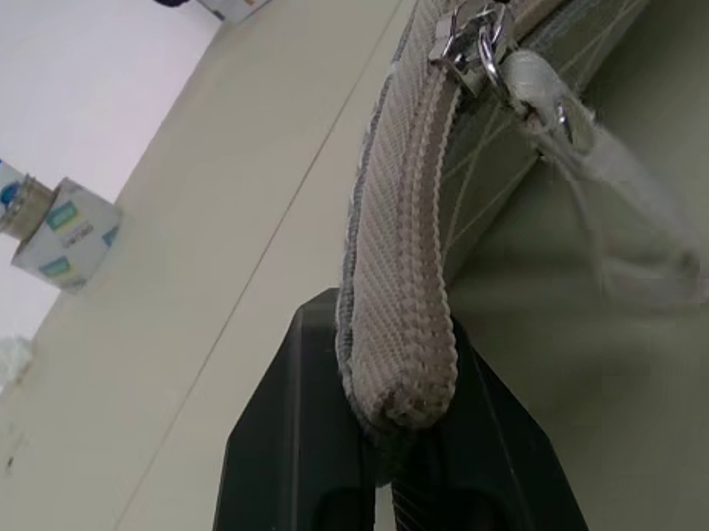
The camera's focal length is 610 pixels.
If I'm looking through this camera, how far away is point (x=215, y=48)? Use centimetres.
59.0 cm
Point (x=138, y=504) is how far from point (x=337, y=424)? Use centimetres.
21.9 cm
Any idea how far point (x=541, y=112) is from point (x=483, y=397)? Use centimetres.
3.3 cm
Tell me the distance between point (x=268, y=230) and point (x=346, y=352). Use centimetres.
22.3 cm
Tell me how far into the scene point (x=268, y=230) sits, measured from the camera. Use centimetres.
28.3 cm
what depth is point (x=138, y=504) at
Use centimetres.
24.4 cm
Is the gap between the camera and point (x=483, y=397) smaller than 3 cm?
no
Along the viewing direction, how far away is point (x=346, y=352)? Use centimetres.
6.5 cm
